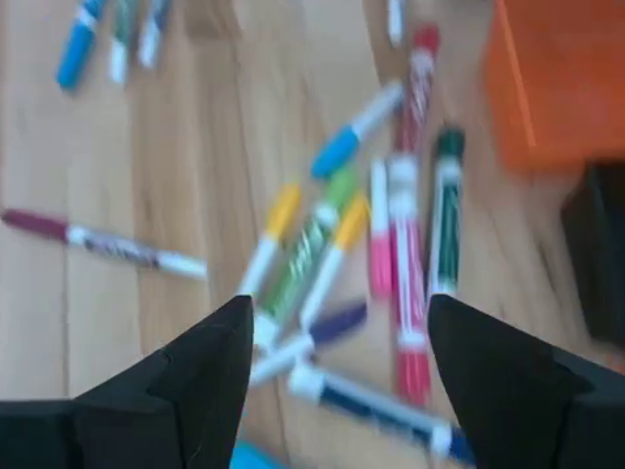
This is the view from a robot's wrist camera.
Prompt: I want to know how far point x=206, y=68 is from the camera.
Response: approximately 295 mm

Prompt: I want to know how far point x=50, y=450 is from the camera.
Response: approximately 36 mm

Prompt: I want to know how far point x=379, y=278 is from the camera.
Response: approximately 253 mm

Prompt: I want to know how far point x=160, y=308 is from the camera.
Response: approximately 255 mm

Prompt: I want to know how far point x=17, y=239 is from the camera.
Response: approximately 263 mm

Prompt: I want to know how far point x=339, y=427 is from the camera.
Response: approximately 240 mm

